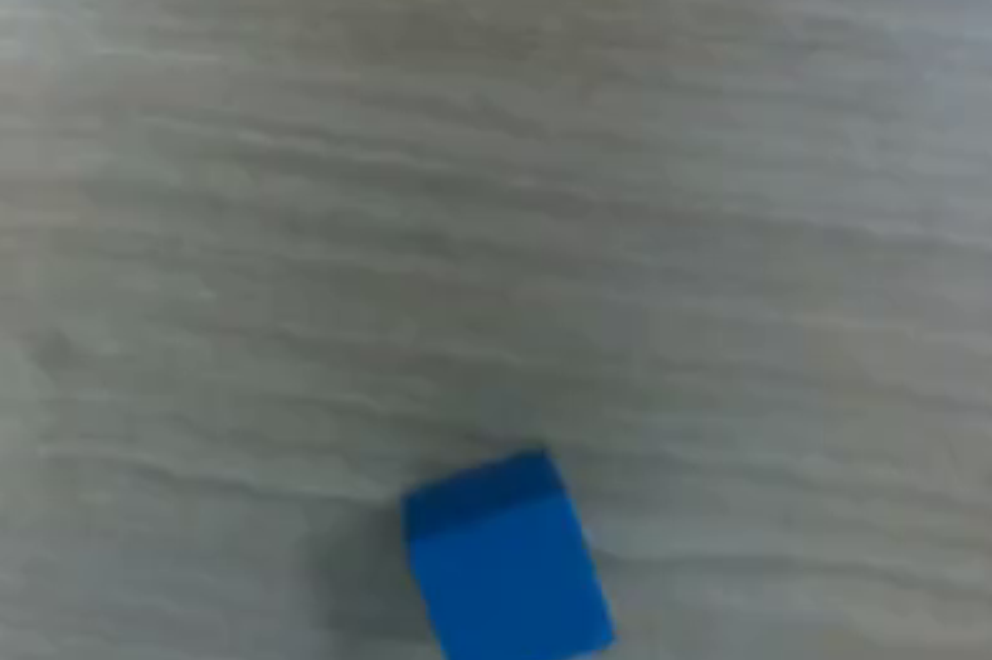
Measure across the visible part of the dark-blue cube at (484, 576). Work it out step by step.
Real span ≈ 2.5 cm
Opposite edges: (424, 597), (584, 543)
Span in pixels = √((584 - 424)² + (597 - 543)²) = 169 px
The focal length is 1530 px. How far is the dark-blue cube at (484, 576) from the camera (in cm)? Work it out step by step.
Distance = focal length · real span / span in pixels = 1530 · 2.5 / 169 = 22.6 cm
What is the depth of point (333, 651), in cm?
25.7
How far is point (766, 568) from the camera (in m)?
0.251
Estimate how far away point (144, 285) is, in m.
0.244
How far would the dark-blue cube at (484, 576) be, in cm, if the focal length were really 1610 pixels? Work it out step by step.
Distance = focal length · real span / span in pixels = 1610 · 2.5 / 169 = 23.8 cm
